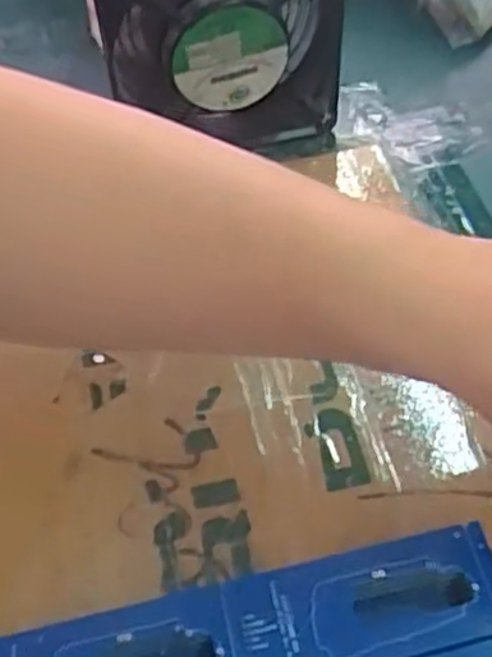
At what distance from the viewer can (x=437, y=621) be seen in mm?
288

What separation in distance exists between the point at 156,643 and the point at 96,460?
0.292 ft

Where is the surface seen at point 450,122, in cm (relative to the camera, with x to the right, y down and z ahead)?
(11.8, -11.9, 48.0)

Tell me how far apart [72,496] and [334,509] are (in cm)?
10.6

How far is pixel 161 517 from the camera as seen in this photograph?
338 millimetres

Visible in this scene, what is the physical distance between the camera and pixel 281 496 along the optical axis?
34.1cm

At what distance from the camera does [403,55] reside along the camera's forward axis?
53.3 cm

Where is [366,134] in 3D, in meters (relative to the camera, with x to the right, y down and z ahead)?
(0.068, -0.110, 0.473)

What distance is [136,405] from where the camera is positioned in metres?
0.370

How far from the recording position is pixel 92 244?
28.9 cm

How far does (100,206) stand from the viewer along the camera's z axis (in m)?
0.283

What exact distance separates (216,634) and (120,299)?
119 mm

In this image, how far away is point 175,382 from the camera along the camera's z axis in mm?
376

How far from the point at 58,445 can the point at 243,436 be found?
7.9 cm

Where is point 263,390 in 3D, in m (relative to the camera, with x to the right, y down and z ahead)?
(0.008, 0.027, 0.369)

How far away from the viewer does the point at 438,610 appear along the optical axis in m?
0.291

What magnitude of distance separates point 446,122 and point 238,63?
13.5 centimetres
